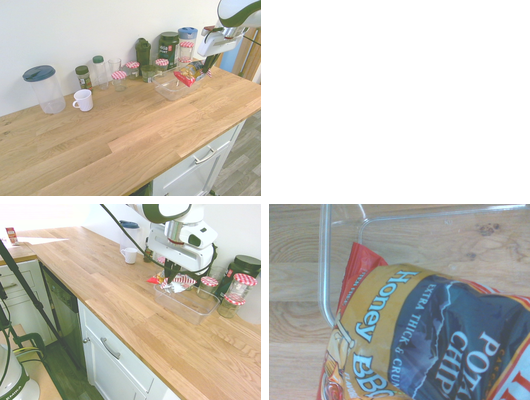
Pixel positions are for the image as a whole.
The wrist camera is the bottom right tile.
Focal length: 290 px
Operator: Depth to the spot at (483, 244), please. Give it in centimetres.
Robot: Approx. 35.7 centimetres
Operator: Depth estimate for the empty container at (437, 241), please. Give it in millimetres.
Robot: Approx. 361 millimetres
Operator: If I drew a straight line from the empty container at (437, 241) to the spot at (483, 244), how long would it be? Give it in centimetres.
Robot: Approx. 5.7 centimetres
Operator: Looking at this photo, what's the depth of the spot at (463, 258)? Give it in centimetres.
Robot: Approx. 35.5 centimetres
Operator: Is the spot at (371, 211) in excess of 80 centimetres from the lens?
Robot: No
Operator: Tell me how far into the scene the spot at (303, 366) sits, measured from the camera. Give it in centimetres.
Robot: Approx. 33.6 centimetres
